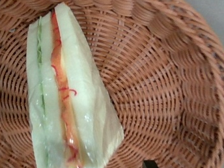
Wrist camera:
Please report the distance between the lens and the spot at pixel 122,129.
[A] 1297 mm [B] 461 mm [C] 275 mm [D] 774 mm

[C]

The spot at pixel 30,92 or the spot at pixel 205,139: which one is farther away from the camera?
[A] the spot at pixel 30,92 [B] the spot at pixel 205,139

[B]

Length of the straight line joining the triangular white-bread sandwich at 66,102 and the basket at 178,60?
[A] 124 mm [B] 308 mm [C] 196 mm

[A]

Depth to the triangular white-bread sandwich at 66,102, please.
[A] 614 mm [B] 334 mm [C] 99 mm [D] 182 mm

[D]

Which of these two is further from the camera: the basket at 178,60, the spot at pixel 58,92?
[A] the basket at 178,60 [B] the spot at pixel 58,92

[A]

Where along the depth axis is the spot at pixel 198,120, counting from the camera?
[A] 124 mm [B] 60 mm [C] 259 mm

[C]

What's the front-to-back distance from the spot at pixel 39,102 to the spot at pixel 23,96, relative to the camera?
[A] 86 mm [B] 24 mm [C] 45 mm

[A]

